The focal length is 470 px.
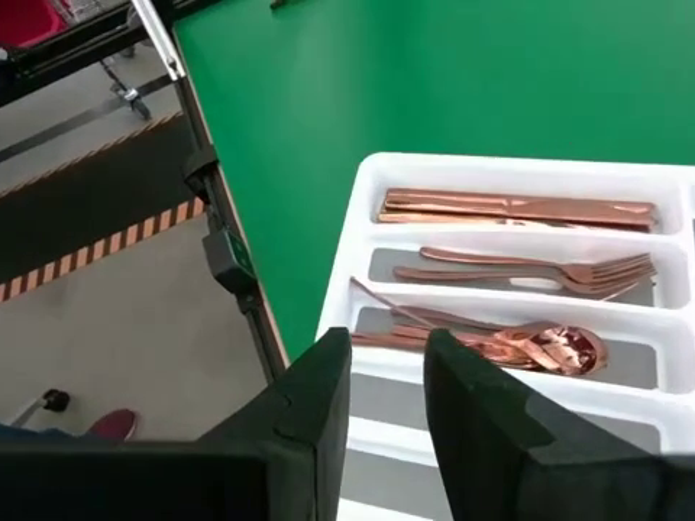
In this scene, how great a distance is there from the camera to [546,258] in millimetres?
389

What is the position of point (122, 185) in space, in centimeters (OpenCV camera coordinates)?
(-91.1, -30.2, 187.7)

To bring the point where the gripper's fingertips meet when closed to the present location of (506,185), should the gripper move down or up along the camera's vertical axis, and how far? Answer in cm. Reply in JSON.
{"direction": "up", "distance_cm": 8.5}

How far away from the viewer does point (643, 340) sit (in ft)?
1.159

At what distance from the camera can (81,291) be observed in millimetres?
1712

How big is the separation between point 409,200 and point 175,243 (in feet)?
4.753

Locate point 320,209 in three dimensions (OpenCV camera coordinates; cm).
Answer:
(-2.7, -5.2, 47.1)

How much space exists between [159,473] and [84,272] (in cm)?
197.3

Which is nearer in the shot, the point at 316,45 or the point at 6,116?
the point at 316,45

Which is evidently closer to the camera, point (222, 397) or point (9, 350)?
point (222, 397)

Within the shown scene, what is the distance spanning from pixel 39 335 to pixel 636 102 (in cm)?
189.8

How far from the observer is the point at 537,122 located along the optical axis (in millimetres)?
464

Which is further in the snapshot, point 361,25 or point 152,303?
point 152,303

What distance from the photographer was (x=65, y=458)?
0.034m

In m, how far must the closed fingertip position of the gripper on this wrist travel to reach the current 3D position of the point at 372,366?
0.281

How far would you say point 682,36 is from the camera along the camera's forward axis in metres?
0.470

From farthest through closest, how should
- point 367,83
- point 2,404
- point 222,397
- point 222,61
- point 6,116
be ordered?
point 6,116 → point 2,404 → point 222,397 → point 222,61 → point 367,83

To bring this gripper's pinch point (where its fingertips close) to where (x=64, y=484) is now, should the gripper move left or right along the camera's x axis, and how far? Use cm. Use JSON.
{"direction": "left", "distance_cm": 3.1}

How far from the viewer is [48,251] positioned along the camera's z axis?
5.979 ft

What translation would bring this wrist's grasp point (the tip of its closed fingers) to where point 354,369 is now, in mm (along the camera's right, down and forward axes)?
(-4, 71, 278)

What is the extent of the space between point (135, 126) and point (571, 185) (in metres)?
1.989

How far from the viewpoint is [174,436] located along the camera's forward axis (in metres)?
1.397

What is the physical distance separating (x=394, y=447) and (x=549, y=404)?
1.011ft

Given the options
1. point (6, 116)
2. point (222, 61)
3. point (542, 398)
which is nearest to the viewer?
point (542, 398)

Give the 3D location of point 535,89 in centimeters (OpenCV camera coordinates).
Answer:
(19.2, -17.6, 48.1)

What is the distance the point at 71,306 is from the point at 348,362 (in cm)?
190.3

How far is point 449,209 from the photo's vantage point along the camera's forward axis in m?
0.425
